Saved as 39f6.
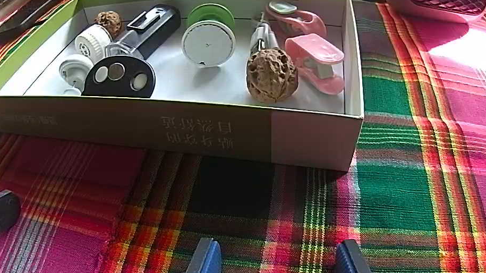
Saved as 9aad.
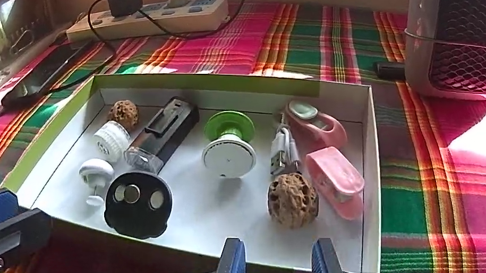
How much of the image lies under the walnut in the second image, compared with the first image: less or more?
less
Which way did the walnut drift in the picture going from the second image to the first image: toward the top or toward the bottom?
toward the top
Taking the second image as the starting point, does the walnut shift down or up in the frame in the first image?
up
